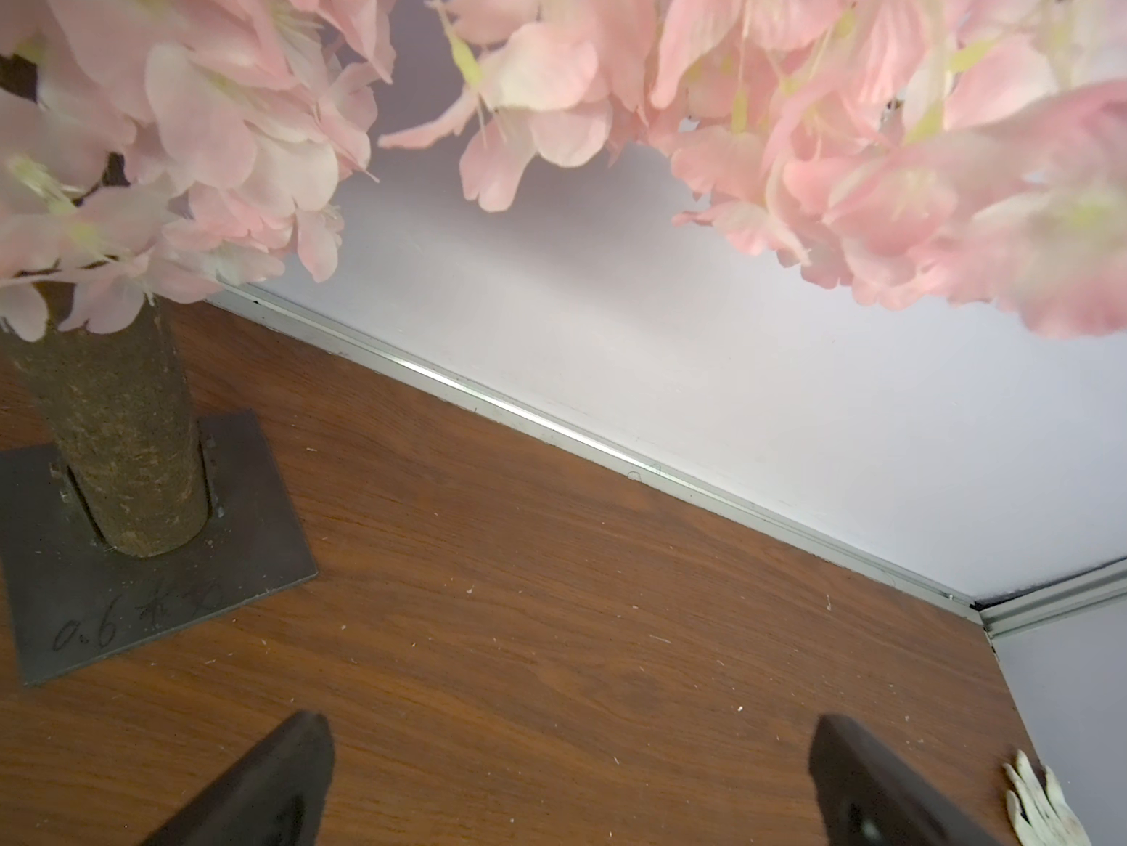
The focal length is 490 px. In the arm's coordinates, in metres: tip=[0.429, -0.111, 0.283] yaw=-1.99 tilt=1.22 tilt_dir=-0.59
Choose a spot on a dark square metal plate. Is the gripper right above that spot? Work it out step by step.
Dark square metal plate: pixel (92, 599)
Going straight down, the gripper lands at: (375, 823)
Error right in the picture ≈ -0.180 m
Error up in the picture ≈ 0.090 m
Picture right, in the arm's axes = (cos(yaw), sin(yaw)) = (cos(-1.99), sin(-1.99)) = (-0.407, -0.913)
Picture up, in the arm's axes = (-sin(yaw), cos(yaw)) = (0.913, -0.407)
Move = error right × picture right + error up × picture up = -0.180 × (-0.407, -0.913) + 0.090 × (0.913, -0.407) = (0.155, 0.128) m
New position = tip + move = (0.429, -0.111) + (0.155, 0.128) = (0.584, 0.017) m
Length of the move = √(0.155² + 0.128²) = 0.201 m
Lined up (within 0.02 m)? 0.201 ≥ 0.02, so no
